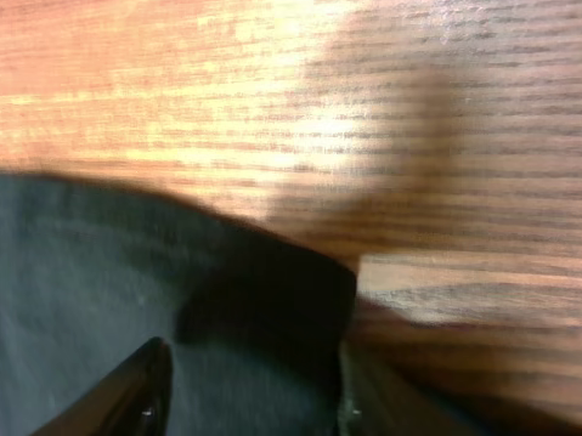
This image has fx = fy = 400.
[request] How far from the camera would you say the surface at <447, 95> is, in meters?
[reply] Estimated at 0.104 meters.
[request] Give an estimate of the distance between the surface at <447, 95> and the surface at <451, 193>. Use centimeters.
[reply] About 2.6 centimeters.
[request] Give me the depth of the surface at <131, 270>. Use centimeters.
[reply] Somewhere near 12.6 centimeters.
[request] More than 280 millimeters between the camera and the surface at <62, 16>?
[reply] nope
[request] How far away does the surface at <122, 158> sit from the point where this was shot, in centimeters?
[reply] Estimated at 13.0 centimeters.
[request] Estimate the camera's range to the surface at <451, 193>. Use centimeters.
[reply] It's roughly 11.1 centimeters from the lens.
